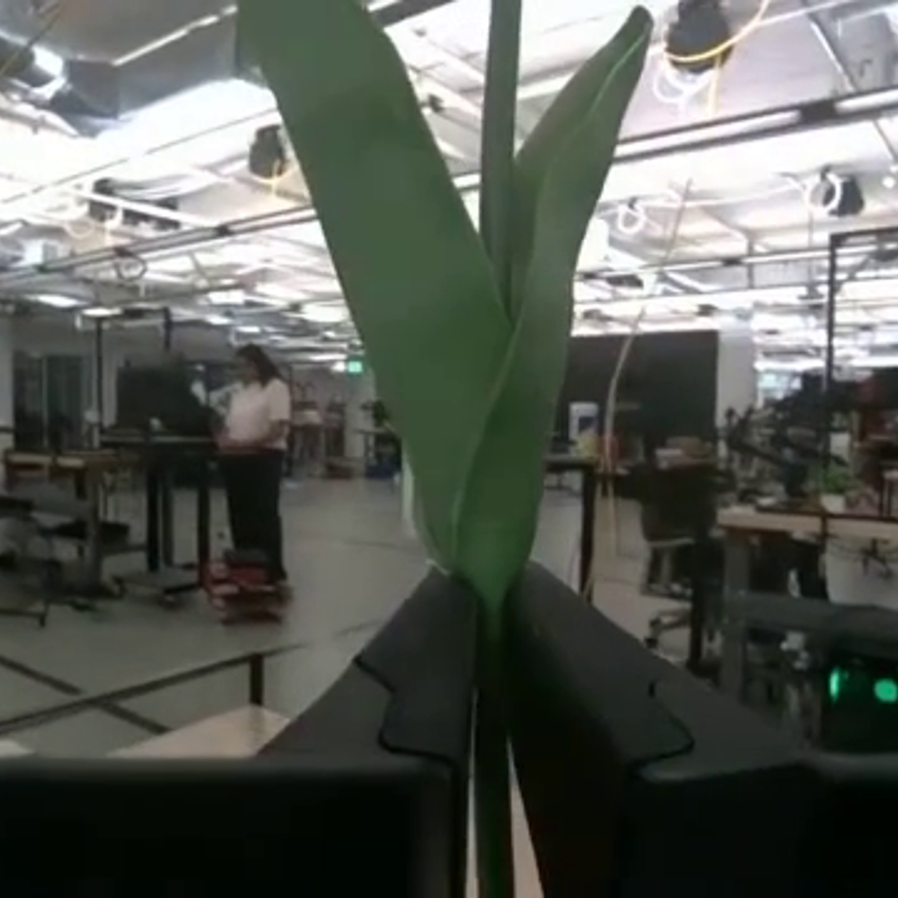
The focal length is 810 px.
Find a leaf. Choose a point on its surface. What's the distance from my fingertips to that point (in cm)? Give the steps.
Where the fingertips would meet: pixel (484, 589), depth: about 10.9 cm
Leaf: pixel (385, 198), depth: about 10.3 cm
Ahead = object depth - fingertip depth = 10.3 - 10.9 = -0.6 cm
Right of the fingertips: about -1.3 cm
Down from the fingertips: about -5.1 cm
Distance = sqrt(ahead^2 + right^2 + down^2) = sqrt((-0.6)^2 + (-1.3)^2 + (-5.1)^2) = 5.3 cm
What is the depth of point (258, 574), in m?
4.471
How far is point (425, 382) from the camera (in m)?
0.101
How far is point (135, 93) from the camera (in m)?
4.026
